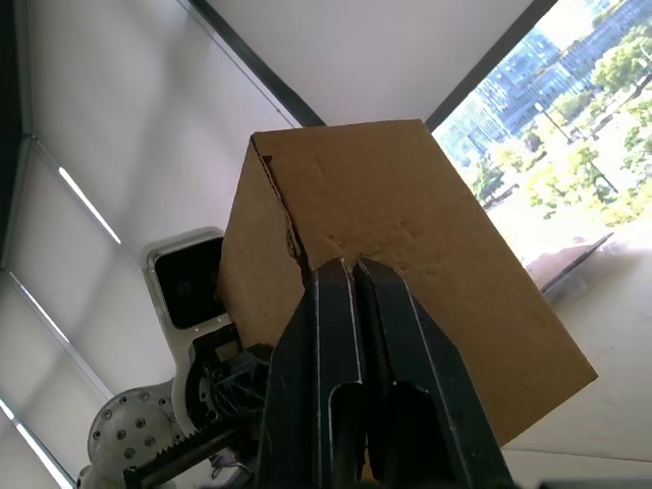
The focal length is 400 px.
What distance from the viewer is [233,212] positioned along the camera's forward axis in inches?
5.97

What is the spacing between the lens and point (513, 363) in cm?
10.8

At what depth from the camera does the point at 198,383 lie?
20.0cm

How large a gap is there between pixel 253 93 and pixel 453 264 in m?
0.868

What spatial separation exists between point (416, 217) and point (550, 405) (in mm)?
63

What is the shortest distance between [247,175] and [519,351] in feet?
0.315

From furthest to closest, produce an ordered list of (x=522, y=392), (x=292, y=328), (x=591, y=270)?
(x=591, y=270) → (x=522, y=392) → (x=292, y=328)

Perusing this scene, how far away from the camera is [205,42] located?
2.950 feet

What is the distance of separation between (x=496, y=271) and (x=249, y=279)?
0.091m

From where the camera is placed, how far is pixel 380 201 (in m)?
0.124

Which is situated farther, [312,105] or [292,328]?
[312,105]

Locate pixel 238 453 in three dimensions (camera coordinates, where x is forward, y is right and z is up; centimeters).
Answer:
(18.8, -3.9, -10.0)

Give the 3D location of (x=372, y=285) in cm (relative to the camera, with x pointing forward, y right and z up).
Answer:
(8.2, 1.0, -0.9)

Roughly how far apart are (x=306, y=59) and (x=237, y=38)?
0.173m

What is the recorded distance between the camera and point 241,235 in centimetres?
15.0

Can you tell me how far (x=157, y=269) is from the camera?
0.204 m

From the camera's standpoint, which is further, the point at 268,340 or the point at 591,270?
the point at 591,270

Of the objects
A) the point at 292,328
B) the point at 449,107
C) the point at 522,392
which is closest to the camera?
the point at 292,328

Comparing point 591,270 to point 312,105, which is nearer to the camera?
point 591,270

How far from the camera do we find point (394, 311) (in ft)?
0.241

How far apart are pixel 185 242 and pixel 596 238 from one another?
48.8 centimetres

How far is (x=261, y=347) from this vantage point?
0.159 meters

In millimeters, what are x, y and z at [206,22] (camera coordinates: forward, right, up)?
(884, -254, 488)
